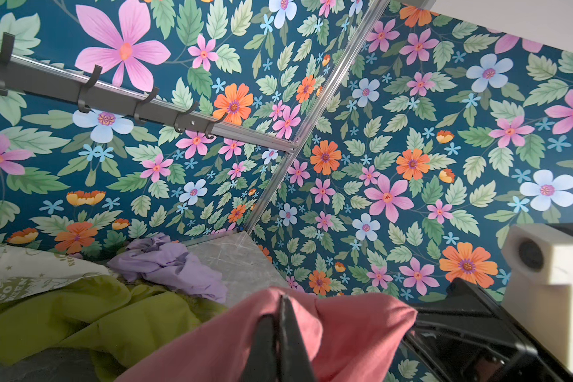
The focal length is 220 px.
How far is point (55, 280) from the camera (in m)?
0.379
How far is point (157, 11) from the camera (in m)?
0.351
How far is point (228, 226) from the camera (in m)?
0.905
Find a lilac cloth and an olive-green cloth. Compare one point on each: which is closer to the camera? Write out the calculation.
Lilac cloth: pixel (156, 260), depth ≈ 49.5 cm
Olive-green cloth: pixel (105, 316), depth ≈ 37.1 cm
Compare the depths: 37.1 < 49.5
Closer to the camera: olive-green cloth
